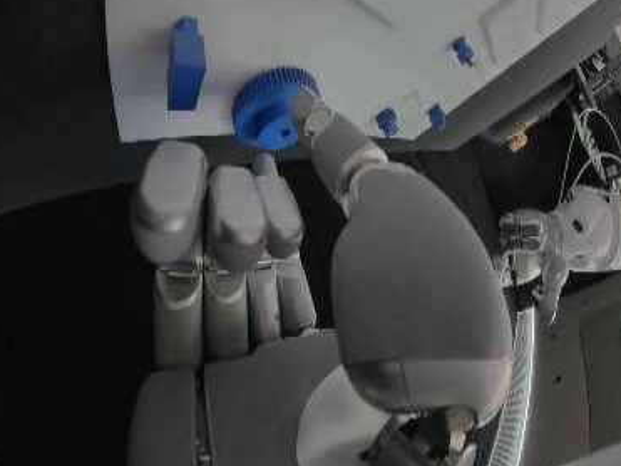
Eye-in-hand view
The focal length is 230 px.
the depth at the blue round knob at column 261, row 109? 13.0 centimeters
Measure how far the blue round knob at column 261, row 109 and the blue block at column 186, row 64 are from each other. 6.4 centimeters
